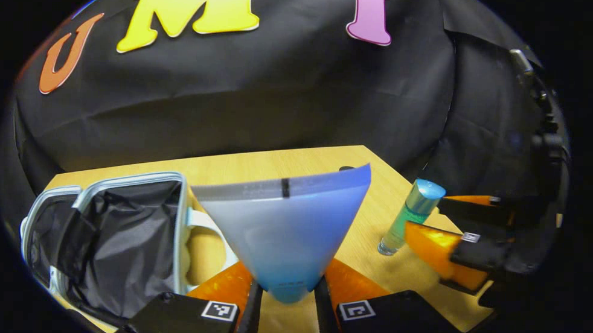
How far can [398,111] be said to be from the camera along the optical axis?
0.539 m

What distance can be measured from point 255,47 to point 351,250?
0.484 meters

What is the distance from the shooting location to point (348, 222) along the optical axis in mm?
65

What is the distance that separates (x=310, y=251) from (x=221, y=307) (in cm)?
5.1

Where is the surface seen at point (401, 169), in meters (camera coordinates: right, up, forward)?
(0.398, -0.011, 0.646)

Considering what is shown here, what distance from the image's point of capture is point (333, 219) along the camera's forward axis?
0.060 meters

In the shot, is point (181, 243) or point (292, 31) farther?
point (292, 31)

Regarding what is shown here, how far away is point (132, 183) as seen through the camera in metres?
0.245

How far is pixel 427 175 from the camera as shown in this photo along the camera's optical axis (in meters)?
0.581

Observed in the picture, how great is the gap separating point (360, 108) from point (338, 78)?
0.401ft

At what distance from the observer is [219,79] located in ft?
1.172

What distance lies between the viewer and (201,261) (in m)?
0.215

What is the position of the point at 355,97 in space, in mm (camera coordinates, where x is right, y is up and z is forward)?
(164, 217, 480)

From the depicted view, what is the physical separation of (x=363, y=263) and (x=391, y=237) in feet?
0.200

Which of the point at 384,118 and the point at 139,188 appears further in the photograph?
the point at 384,118

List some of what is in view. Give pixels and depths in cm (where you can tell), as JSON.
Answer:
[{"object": "slim green bottle", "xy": [411, 216], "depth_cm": 19.5}, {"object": "pale blue tube", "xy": [287, 228], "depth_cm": 5.8}, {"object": "wooden table", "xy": [269, 165], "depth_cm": 44.0}, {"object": "small suitcase", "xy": [106, 243]}]

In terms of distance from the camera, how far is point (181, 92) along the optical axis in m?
0.342

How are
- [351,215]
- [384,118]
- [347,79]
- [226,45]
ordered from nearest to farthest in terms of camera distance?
[351,215], [226,45], [347,79], [384,118]
